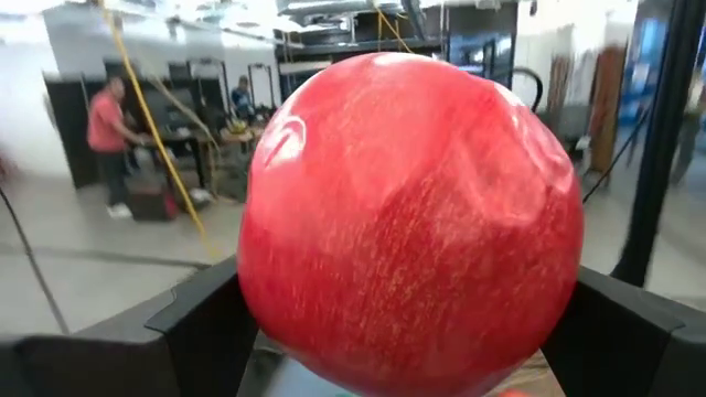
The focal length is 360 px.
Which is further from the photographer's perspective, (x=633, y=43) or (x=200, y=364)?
(x=633, y=43)

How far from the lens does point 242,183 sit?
501.2cm

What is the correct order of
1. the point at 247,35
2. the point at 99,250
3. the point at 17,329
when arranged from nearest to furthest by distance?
1. the point at 17,329
2. the point at 99,250
3. the point at 247,35

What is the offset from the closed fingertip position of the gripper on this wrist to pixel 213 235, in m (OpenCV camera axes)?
(-1.510, 0.335, 3.645)

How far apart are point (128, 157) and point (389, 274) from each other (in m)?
5.009

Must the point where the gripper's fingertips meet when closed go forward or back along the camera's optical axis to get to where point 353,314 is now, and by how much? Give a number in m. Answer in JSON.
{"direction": "back", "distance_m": 0.044}

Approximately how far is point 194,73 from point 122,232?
2.516 m

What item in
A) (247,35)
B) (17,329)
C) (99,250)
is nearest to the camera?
(17,329)

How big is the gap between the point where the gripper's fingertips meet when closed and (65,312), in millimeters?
3264

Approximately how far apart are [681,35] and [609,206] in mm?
4059

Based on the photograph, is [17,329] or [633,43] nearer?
[17,329]

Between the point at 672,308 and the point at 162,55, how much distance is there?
5940mm

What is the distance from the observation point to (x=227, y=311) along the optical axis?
0.260ft

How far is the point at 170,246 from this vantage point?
3.573 meters

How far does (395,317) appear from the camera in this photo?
64 mm

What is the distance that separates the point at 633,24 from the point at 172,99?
18.295ft

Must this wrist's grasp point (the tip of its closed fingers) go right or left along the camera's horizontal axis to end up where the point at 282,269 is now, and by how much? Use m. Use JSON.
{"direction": "left", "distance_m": 0.024}

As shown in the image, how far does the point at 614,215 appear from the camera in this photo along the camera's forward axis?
3652 mm

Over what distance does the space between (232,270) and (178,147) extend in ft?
17.107

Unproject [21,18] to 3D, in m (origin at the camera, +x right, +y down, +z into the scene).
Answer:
(-3.965, -2.180, 4.208)

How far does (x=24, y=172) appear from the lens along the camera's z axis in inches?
184.76

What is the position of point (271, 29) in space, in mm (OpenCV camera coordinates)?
(-1239, -2550, 5242)

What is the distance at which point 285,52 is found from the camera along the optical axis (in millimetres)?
5370

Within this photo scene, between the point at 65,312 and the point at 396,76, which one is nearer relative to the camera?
the point at 396,76

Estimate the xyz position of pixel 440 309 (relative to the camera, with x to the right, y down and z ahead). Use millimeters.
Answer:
(15, 19, 64)

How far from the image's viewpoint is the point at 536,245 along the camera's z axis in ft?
0.212

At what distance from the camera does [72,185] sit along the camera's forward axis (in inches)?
200.99
